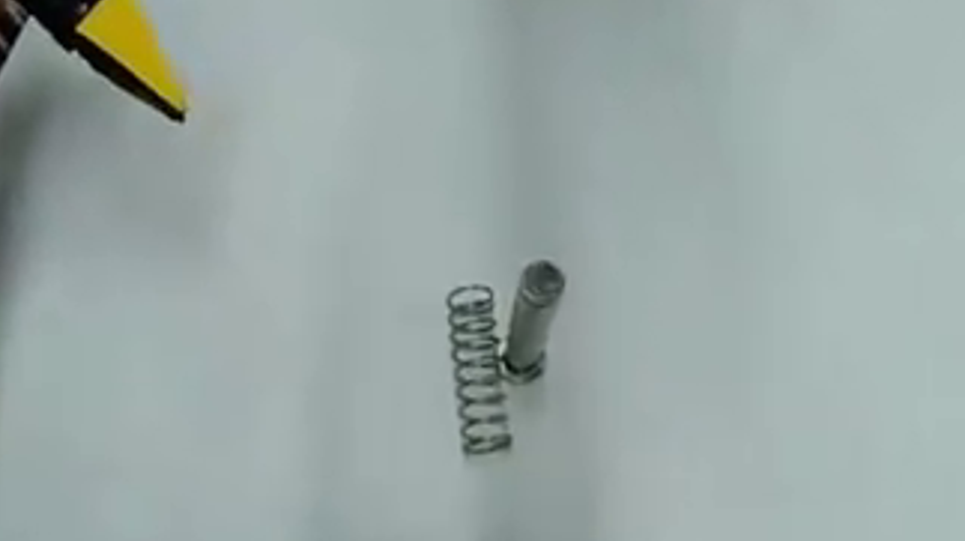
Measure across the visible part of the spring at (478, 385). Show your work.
True size ≈ 5.7 cm
Endpoints: (467, 289), (487, 452)
Size in the image = √((487 − 467)² + (452 − 289)²) = 164 px
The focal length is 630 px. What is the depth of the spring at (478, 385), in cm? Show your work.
Distance from the camera = focal length × true size / size in the image = 630 × 5.7 / 164 = 21.9 cm
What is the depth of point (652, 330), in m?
0.22
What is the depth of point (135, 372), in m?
0.20
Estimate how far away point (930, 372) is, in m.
0.23
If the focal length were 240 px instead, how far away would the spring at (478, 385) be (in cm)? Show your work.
Distance from the camera = focal length × true size / size in the image = 240 × 5.7 / 164 = 8.3 cm
